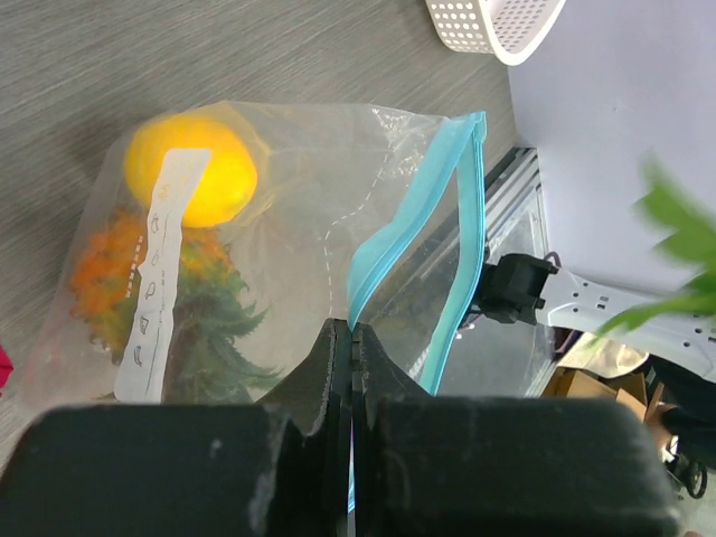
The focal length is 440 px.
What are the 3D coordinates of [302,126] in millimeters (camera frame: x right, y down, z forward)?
(-54, -137, 419)

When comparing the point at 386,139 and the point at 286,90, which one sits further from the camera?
the point at 386,139

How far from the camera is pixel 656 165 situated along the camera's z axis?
67.2 centimetres

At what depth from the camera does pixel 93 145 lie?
0.30 metres

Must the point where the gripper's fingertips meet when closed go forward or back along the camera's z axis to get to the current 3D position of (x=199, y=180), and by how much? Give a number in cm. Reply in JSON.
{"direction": "forward", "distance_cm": 7.9}

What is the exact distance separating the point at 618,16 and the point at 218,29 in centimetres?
53.4

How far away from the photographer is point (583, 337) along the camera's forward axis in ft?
3.19

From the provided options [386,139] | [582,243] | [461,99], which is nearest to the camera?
[386,139]

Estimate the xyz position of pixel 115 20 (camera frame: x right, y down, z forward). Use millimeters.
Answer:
(-165, -169, 294)

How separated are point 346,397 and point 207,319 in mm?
321

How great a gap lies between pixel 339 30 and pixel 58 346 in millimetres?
367

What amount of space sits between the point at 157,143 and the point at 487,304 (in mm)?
455

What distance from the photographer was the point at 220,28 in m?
0.34

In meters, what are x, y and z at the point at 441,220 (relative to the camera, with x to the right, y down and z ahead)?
(0.114, -0.070, 0.611)

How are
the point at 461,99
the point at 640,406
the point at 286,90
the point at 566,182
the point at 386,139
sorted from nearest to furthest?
1. the point at 286,90
2. the point at 386,139
3. the point at 461,99
4. the point at 566,182
5. the point at 640,406

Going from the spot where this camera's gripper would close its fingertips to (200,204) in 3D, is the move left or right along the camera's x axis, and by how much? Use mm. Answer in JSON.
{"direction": "left", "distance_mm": 88}

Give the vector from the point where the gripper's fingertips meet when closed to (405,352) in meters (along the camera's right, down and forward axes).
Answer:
(0.067, 0.094, 0.453)

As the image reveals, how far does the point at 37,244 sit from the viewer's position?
288mm

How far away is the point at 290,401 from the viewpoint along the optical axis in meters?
0.08

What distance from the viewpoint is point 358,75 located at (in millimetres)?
455

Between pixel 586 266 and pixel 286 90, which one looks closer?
pixel 286 90

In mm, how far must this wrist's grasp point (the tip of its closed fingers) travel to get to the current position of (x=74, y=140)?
258

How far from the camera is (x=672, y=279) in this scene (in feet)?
2.55

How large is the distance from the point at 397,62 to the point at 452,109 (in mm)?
124

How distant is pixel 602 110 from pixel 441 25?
327 millimetres

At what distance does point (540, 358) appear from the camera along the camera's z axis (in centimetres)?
99.3

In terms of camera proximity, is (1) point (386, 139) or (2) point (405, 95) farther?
(2) point (405, 95)
